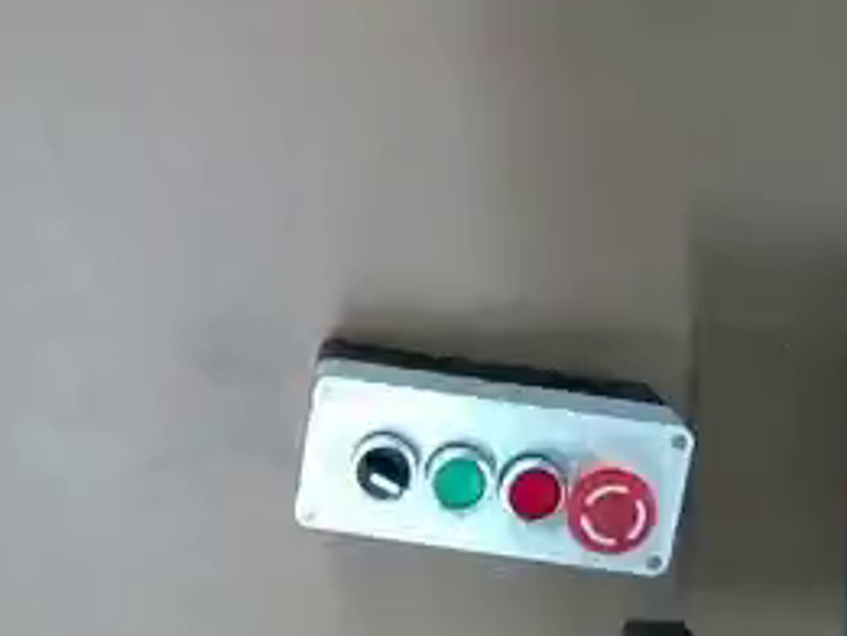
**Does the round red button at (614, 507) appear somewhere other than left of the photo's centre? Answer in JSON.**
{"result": "yes"}

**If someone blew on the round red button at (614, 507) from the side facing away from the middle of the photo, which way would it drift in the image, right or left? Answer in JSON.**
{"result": "left"}

